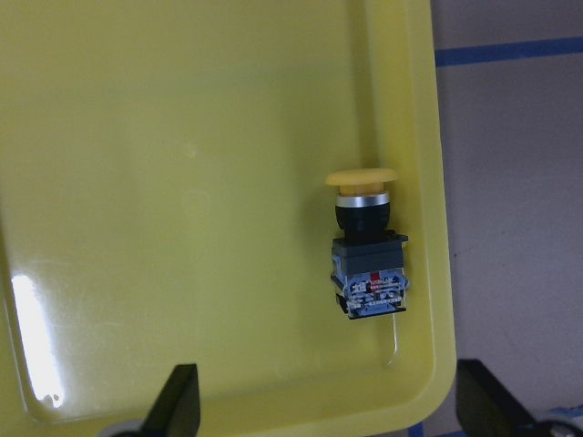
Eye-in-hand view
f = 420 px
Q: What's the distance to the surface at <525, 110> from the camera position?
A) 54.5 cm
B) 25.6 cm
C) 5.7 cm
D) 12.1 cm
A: B) 25.6 cm
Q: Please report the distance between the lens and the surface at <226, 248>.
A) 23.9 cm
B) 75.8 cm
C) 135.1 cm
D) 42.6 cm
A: A) 23.9 cm
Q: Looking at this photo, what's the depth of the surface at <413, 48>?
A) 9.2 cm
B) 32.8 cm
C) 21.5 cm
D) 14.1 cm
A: C) 21.5 cm
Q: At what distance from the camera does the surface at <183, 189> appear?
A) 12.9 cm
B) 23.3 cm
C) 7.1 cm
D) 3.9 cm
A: B) 23.3 cm
